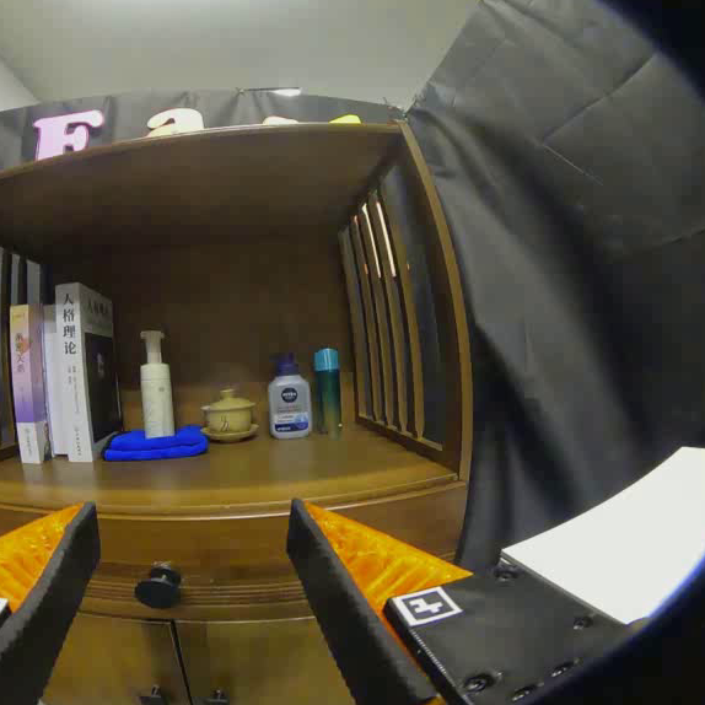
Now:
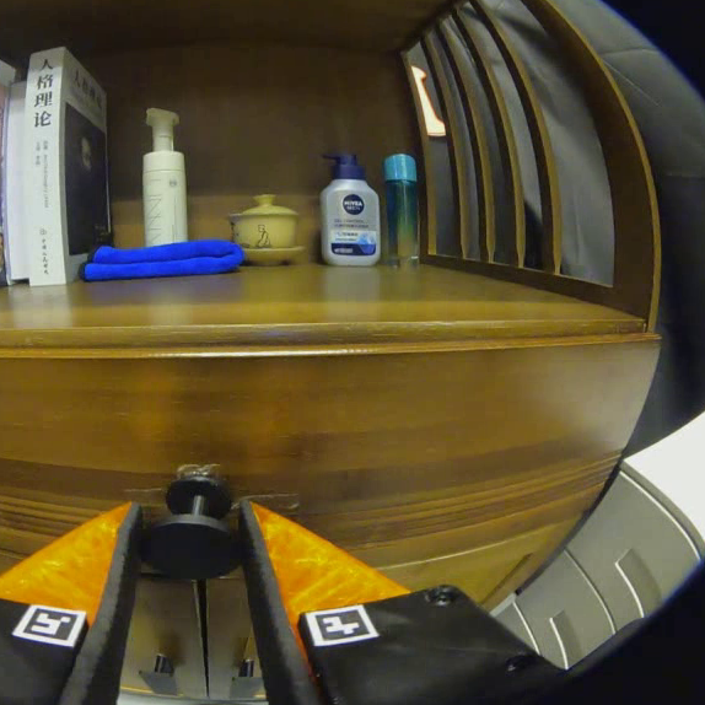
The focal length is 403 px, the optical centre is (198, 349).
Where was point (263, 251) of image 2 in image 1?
[227, 434]
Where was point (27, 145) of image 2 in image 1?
[61, 366]
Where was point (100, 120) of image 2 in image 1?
[108, 329]
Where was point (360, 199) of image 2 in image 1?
[294, 390]
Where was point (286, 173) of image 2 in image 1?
[247, 364]
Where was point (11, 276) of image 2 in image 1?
[55, 452]
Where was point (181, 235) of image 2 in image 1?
[168, 426]
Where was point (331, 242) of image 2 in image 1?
[274, 423]
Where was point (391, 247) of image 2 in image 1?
[320, 422]
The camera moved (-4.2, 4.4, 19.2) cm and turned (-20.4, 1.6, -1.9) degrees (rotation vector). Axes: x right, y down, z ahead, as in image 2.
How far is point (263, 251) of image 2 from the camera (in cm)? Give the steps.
In image 1: (227, 434)
Lens distortion: too large to triangulate
Depth: about 37.9 cm
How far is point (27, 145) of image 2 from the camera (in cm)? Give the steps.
In image 1: (61, 366)
Lens distortion: too large to triangulate
Depth: about 27.9 cm
